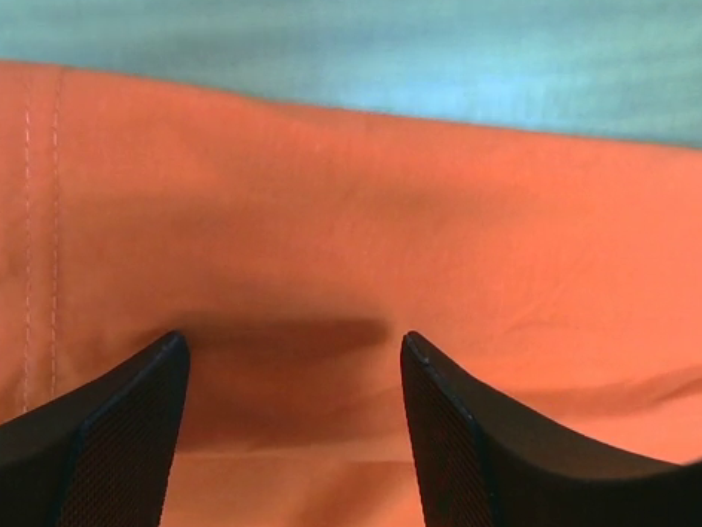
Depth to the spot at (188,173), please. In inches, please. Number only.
5.3
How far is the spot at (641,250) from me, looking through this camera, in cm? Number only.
17.6
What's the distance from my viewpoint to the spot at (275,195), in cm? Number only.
13.9
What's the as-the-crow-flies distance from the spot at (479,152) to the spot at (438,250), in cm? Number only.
2.8
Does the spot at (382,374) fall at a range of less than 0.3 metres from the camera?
Yes
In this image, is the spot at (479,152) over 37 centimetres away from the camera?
No
